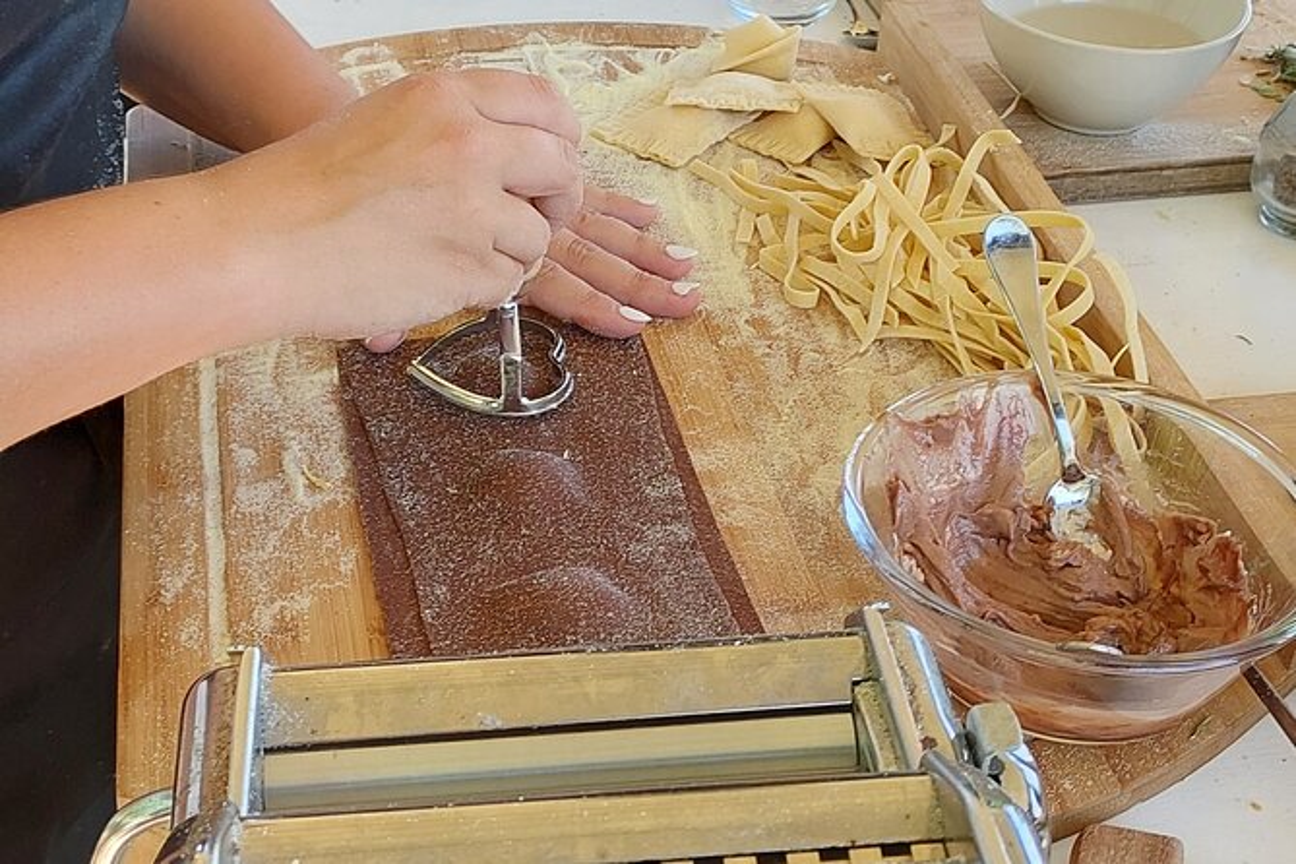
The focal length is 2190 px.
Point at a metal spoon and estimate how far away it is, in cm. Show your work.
Pixel: (1033, 332)
Edges: (1002, 216), (1083, 541)
Apparent span = √((1083 − 1002)² + (541 − 216)²) = 335 px
Physical span ≈ 13.8 cm
Depth = focal length × physical span ÷ apparent span = 2190 × 13.8 ÷ 335 = 90.2 cm
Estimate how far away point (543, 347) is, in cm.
95.6
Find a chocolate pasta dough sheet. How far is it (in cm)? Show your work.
Pixel: (537, 514)
Edges: (351, 452), (739, 576)
Apparent span = √((739 − 351)² + (576 − 452)²) = 407 px
Physical span ≈ 16.3 cm
Depth = focal length × physical span ÷ apparent span = 2190 × 16.3 ÷ 407 = 87.7 cm
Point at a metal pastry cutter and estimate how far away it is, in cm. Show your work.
Pixel: (508, 367)
Edges: (409, 365), (570, 372)
Apparent span = √((570 − 409)² + (372 − 365)²) = 161 px
Physical span ≈ 6.8 cm
Depth = focal length × physical span ÷ apparent span = 2190 × 6.8 ÷ 161 = 92.5 cm
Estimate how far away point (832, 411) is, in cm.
93.4
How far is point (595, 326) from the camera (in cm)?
96.3
